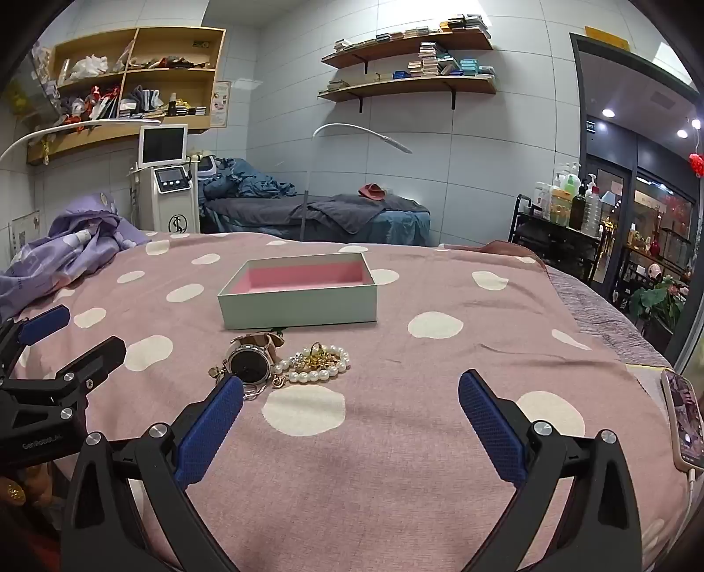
The depth of the surface at <485, 186> is 123.1 cm.
In this photo, of the surface at <171, 320> and the surface at <428, 417>, the one closer to the camera is the surface at <428, 417>.
The distance separating the surface at <428, 417> and the surface at <171, 320> is roughly 34.3 cm.
